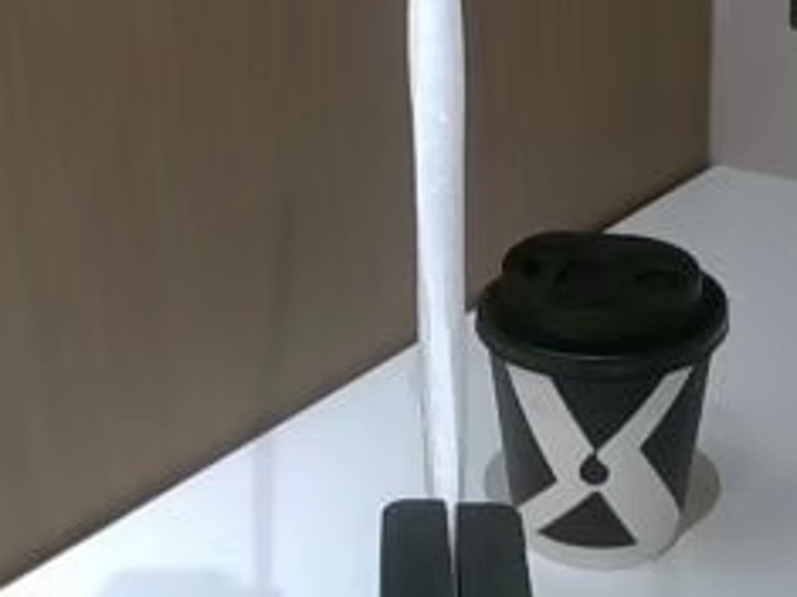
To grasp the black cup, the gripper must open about 3 in.
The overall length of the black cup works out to 5 in.
